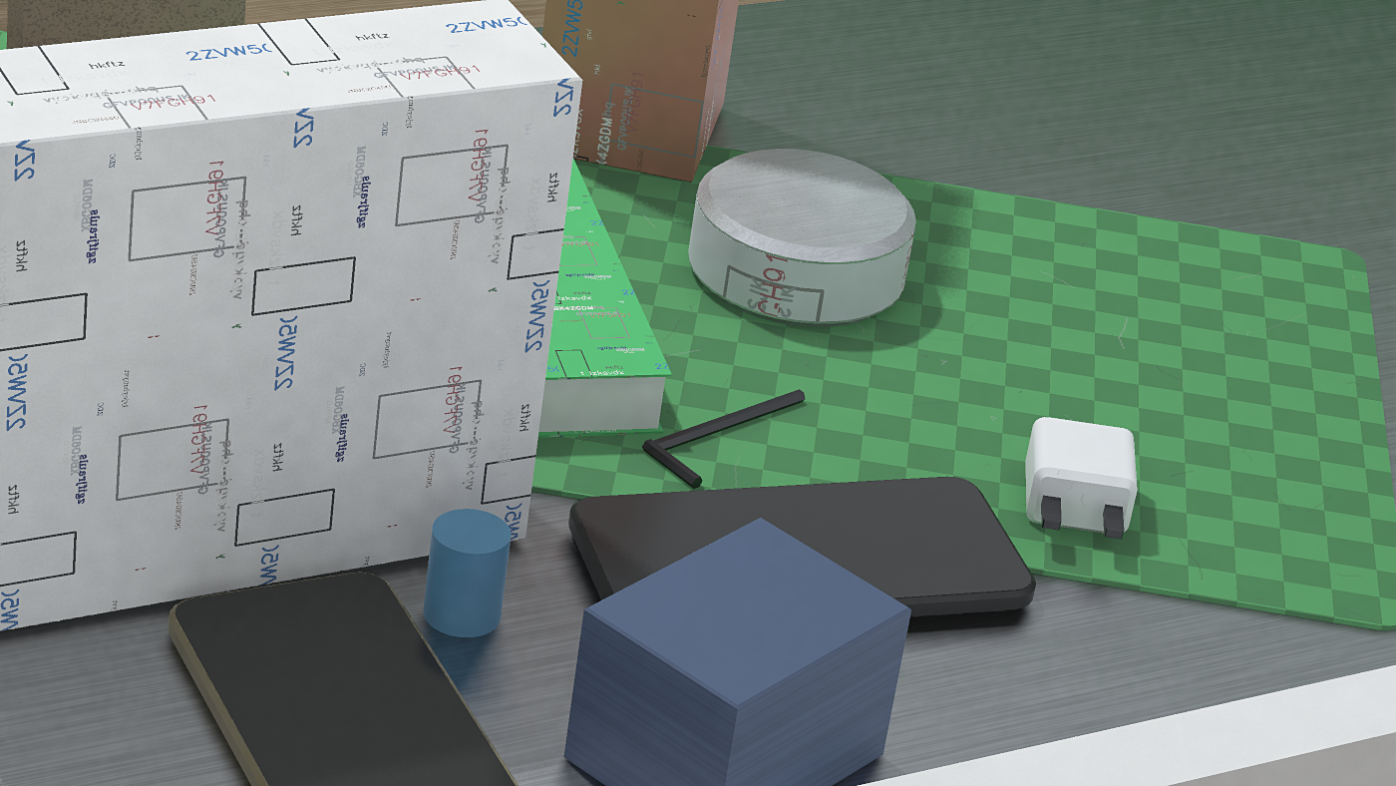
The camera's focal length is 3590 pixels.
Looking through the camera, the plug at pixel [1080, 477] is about 1.26 m away.
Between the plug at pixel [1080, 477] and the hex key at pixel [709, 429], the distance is 0.13 m.
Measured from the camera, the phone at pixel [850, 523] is 1.24 m away.
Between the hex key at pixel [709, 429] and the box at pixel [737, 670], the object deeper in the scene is the hex key.
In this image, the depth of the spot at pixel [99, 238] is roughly 1.08 m.
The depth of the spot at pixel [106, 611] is 1.15 m.
